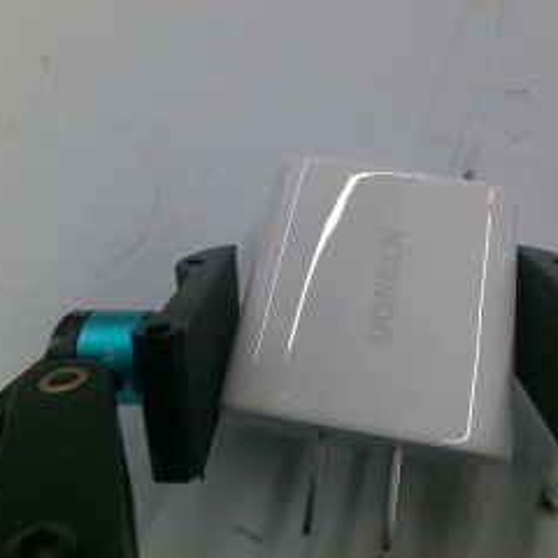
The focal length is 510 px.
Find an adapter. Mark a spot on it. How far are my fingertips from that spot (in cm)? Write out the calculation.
Where the fingertips would meet: pixel (371, 312), depth ≈ 11.4 cm
Adapter: pixel (370, 366), depth ≈ 7.5 cm
Ahead = object depth − fingertip depth = 7.5 − 11.4 = -3.9 cm
Right of the fingertips ≈ -0.3 cm
Down from the fingertips ≈ 0.5 cm
Total distance = √(ahead² + right² + down²) = √((-3.9)² + (-0.3)² + 0.5²) = 3.9 cm
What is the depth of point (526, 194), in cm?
12.7
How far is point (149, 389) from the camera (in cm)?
6.7
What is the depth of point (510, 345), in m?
0.08
